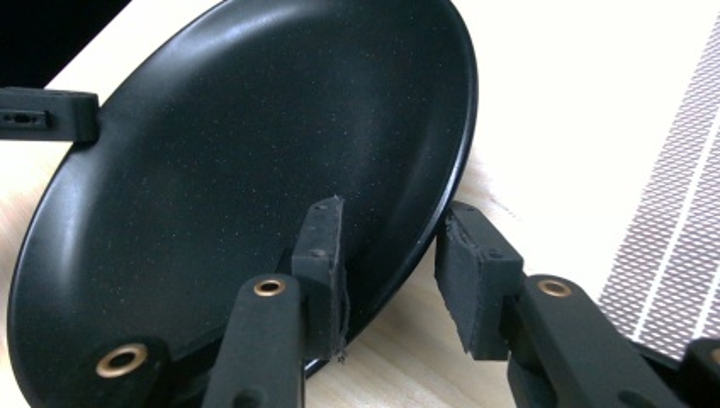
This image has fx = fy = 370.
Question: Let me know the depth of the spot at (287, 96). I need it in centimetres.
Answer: approximately 19.1 centimetres

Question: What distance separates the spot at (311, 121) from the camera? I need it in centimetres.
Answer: approximately 17.8 centimetres

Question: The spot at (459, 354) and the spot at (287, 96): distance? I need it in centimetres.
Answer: approximately 14.4 centimetres

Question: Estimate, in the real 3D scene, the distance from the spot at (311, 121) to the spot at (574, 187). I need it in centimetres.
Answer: approximately 11.7 centimetres

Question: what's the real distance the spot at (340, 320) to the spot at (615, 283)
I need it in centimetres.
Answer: approximately 9.8 centimetres

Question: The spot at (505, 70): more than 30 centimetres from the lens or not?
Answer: no

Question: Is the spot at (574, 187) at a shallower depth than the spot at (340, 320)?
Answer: no

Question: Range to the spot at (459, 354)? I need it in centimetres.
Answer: approximately 12.8 centimetres

